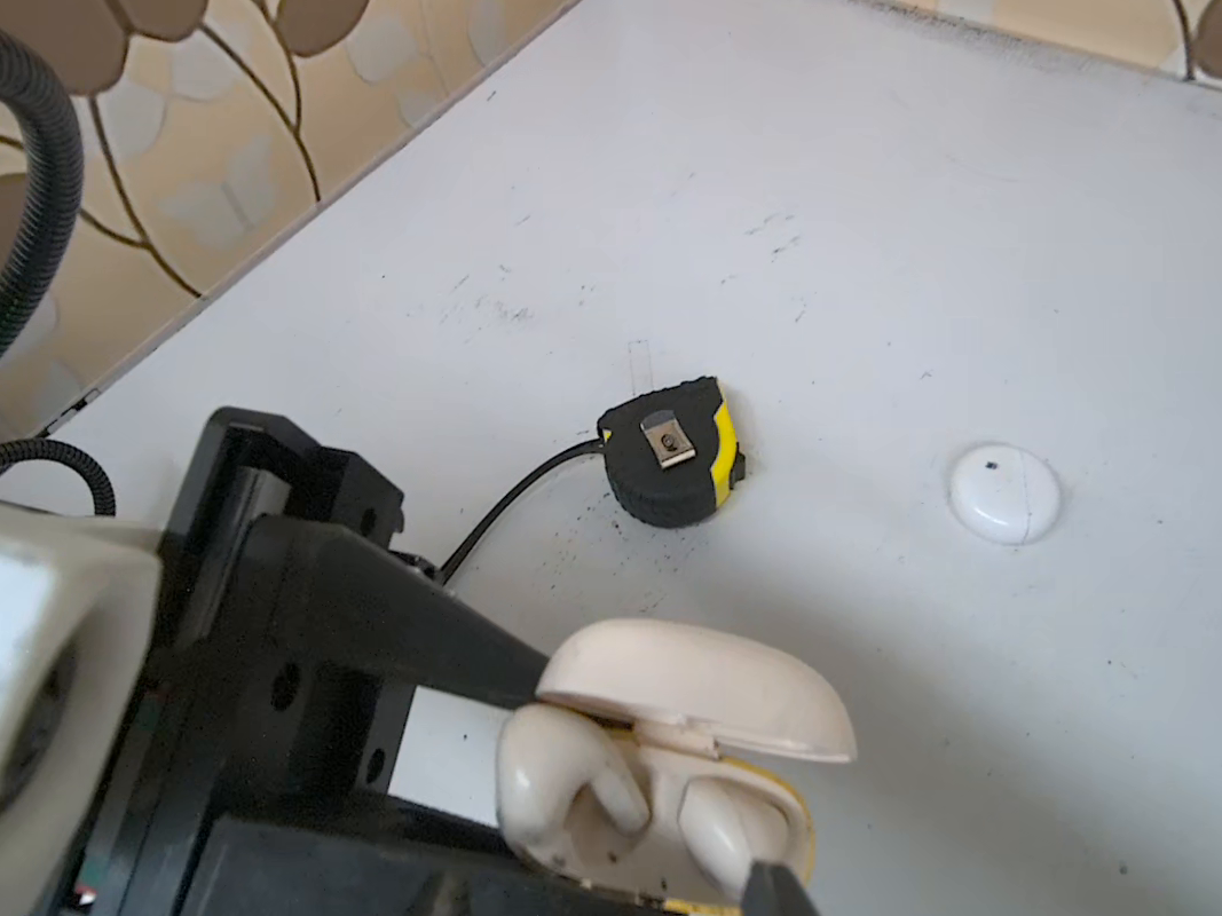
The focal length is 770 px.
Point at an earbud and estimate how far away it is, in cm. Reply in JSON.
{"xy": [735, 832], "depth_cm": 12.6}
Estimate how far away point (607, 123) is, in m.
0.605
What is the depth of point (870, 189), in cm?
52.6
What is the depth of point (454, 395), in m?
0.480
